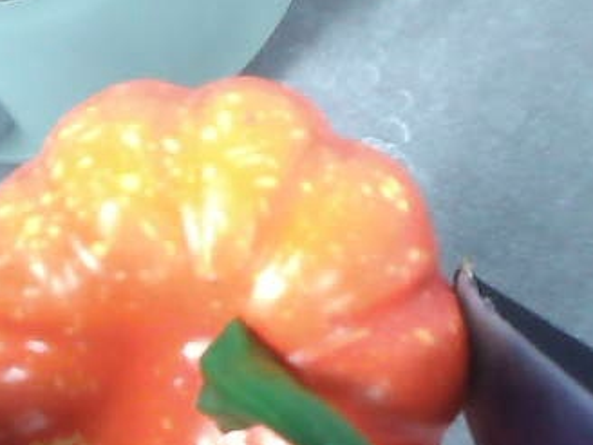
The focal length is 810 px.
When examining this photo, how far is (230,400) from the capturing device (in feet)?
0.313

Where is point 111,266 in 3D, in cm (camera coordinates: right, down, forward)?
(-2.4, 0.6, 10.5)

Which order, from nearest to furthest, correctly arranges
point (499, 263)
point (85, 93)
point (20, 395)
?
1. point (20, 395)
2. point (85, 93)
3. point (499, 263)

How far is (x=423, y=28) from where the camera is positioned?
0.382 m

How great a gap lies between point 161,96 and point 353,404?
5.1cm

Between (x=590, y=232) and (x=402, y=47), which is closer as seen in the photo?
(x=590, y=232)

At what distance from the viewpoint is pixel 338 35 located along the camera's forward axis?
0.381 meters

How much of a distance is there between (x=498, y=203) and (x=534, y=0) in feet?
0.340

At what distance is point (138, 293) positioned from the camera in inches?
4.14

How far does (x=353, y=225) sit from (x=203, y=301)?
0.022m

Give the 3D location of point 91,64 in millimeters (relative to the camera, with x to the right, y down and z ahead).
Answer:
(-70, -54, 270)

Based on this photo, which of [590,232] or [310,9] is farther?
[310,9]

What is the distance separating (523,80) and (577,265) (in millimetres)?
85

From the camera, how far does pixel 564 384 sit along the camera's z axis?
0.339 ft

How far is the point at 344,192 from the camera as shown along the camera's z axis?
113mm

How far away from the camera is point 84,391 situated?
0.350ft

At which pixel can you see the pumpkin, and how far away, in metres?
[196, 302], 0.106 metres

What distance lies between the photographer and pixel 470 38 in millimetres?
380
